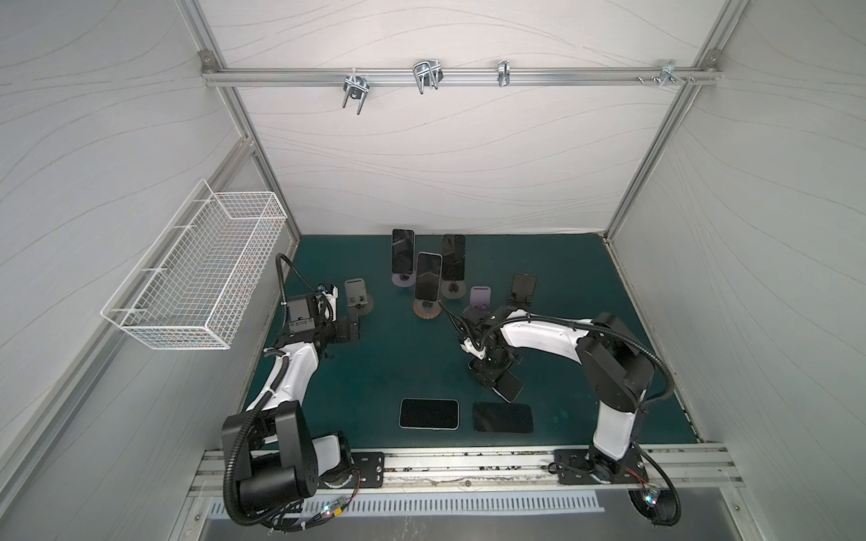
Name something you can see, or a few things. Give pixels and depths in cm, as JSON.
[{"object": "black phone", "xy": [489, 416], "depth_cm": 82.3}, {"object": "white-edged phone", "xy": [421, 413], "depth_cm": 82.5}, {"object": "wooden base phone stand", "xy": [426, 309], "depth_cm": 103.7}, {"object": "grey round stand back", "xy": [451, 290], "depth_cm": 109.6}, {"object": "left black cable bundle", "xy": [289, 515], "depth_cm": 70.3}, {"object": "pink-edged phone", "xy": [429, 267], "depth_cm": 94.4}]
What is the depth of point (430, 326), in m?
1.03
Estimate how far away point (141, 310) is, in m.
0.58
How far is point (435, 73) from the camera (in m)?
0.77
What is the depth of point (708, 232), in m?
0.83
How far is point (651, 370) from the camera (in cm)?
51.8
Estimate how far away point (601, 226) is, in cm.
126.4
